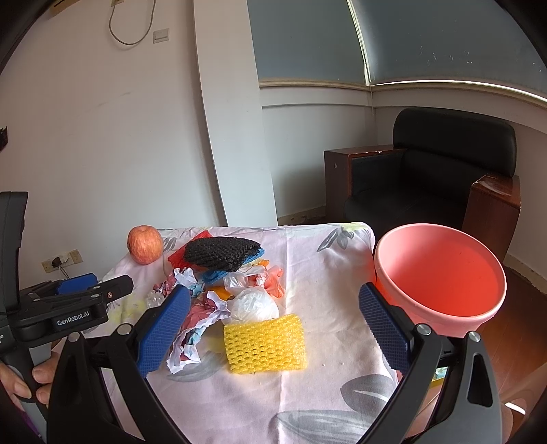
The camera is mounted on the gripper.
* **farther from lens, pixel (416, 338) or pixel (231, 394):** Pixel (231, 394).
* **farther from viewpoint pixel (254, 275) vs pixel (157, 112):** Pixel (157, 112).
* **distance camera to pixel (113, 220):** 0.930 meters.
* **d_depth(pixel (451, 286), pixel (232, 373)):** 0.107 meters.
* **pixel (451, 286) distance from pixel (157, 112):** 1.261 meters.
